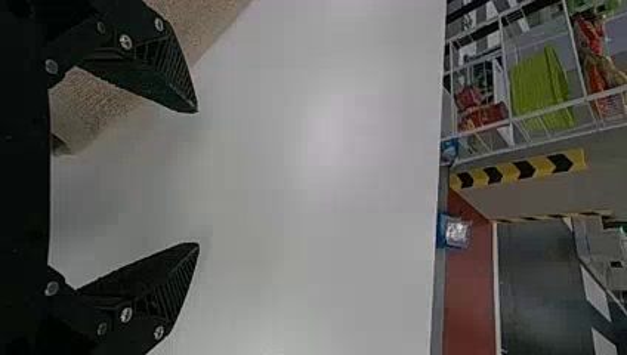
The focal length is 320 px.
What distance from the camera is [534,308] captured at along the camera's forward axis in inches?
125.11

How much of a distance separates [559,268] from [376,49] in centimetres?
498.0

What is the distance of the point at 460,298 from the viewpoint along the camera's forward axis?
2.232 metres

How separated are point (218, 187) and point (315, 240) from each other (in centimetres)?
11.2

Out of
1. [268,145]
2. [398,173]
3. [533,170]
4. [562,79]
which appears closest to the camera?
[268,145]

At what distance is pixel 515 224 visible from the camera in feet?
10.847

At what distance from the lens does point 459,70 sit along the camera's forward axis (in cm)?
216.7

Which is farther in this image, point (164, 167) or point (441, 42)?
point (441, 42)

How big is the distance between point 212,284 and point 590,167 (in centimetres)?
232.6

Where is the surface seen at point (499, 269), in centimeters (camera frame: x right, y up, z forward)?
(157.1, -81.6, 277.1)

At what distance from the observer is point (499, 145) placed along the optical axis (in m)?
2.028

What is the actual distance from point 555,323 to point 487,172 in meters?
2.568

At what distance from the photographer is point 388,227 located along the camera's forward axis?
39.8 centimetres

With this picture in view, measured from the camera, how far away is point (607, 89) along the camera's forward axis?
4.152 feet

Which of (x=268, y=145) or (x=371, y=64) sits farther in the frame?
(x=371, y=64)

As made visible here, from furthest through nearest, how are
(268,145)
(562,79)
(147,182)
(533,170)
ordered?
(533,170) → (562,79) → (268,145) → (147,182)

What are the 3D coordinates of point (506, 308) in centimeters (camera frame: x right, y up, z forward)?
(160.5, -112.9, 271.5)

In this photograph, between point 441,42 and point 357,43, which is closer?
point 357,43

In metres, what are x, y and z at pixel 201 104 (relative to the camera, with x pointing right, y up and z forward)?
(-0.098, 0.061, 0.270)

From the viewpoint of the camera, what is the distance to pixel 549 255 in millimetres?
3950

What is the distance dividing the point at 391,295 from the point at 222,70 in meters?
0.302

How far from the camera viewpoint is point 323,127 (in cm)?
36.3

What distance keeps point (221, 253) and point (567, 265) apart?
563.7 cm
